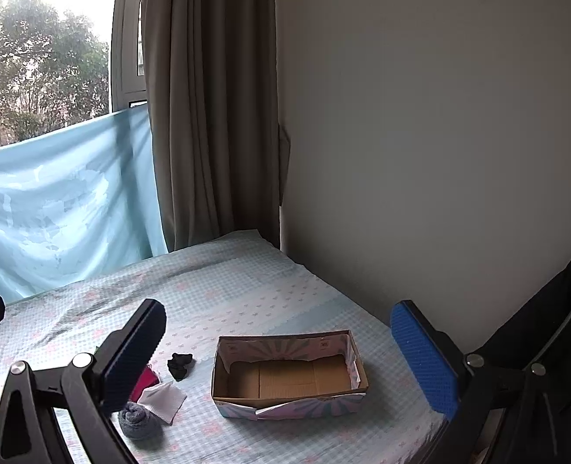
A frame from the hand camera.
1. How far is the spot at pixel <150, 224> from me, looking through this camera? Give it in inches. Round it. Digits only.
45
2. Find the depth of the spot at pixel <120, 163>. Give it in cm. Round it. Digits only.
98
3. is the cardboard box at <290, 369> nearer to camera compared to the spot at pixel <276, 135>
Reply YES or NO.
YES
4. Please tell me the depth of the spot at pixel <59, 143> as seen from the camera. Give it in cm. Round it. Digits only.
76
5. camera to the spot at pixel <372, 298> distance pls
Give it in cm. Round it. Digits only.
94
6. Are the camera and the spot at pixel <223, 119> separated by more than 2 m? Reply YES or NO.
NO
